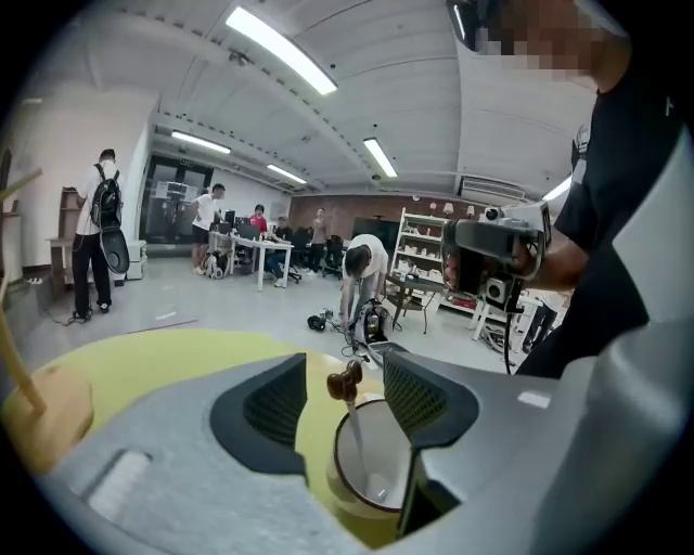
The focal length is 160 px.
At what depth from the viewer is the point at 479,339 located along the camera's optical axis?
2172 mm

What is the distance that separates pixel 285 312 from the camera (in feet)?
7.05

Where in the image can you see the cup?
(373, 477)

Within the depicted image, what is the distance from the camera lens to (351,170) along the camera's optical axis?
424.1 cm

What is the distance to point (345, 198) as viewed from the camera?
17.519ft

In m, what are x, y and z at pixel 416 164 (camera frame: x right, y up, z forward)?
(1.573, 2.545, 3.142)

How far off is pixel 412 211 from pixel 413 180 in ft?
2.93

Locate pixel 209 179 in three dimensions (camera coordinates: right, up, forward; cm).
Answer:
(-443.9, 309.6, 385.6)

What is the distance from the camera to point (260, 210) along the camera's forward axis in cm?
367.4

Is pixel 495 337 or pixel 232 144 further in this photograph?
pixel 232 144

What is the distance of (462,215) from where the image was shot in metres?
3.66

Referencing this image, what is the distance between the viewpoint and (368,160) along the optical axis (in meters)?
3.52

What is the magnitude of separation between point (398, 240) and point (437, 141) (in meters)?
2.35

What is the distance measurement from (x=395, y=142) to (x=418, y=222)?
2181 mm

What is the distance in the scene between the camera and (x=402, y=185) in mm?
4437

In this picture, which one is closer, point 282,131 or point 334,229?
point 282,131

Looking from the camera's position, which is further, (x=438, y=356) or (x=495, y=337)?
(x=495, y=337)

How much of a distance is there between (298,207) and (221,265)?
4.15 m
